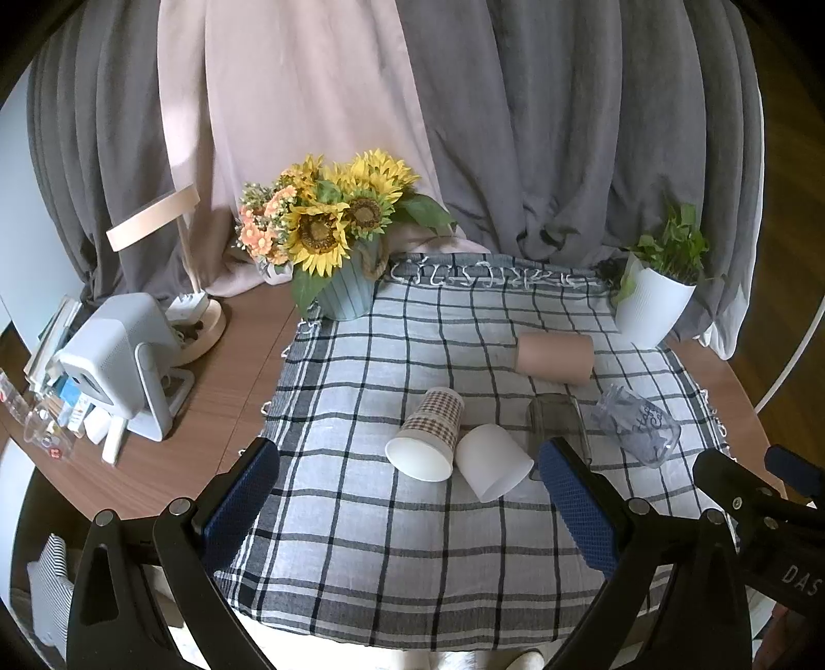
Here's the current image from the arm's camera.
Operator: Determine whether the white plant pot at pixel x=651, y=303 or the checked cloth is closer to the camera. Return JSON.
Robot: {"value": "checked cloth"}
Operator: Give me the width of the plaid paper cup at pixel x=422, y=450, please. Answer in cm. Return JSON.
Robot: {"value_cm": 5.8}
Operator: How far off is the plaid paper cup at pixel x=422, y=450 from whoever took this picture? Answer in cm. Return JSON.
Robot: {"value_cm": 30.2}
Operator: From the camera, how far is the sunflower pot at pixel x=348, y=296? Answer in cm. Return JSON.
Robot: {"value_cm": 51.0}
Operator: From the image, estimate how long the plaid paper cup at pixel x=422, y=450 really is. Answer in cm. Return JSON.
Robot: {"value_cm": 10.6}
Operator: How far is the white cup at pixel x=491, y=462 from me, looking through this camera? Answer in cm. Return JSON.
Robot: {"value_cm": 28.7}
